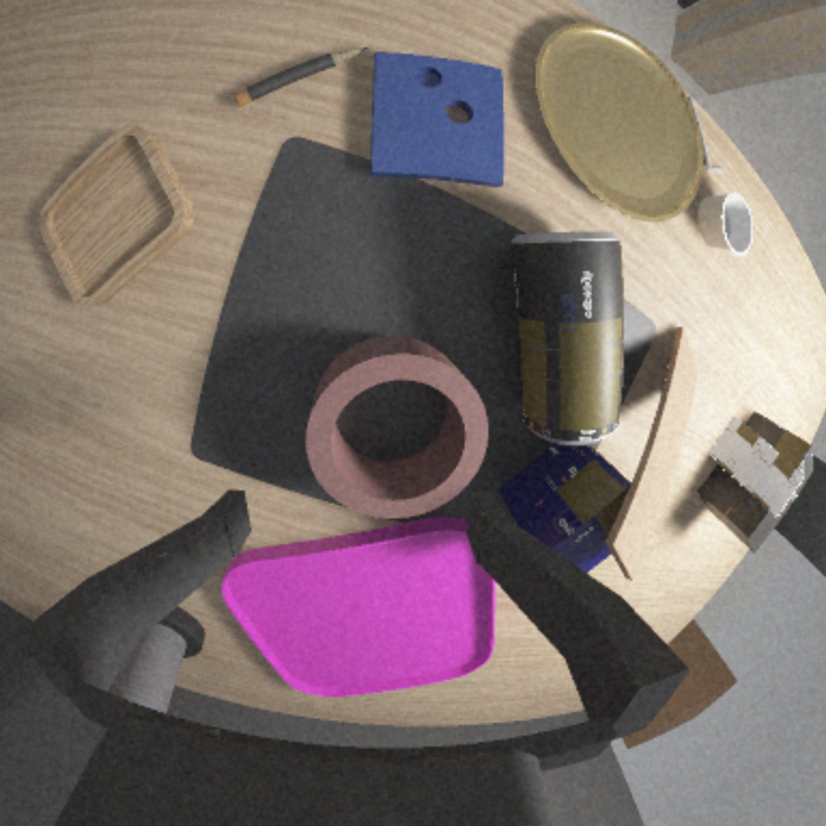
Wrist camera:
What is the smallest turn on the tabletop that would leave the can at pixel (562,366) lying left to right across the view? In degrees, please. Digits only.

82

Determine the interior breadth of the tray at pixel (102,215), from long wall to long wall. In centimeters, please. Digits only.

7.7

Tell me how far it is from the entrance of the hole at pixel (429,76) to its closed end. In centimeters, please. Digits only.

0.6

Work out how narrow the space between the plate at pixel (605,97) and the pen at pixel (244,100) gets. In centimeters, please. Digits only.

10.6

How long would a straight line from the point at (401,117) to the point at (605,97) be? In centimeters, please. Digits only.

15.9

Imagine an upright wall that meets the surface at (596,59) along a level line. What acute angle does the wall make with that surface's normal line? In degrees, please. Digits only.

0

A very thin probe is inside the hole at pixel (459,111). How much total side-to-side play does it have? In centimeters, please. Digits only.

1.7

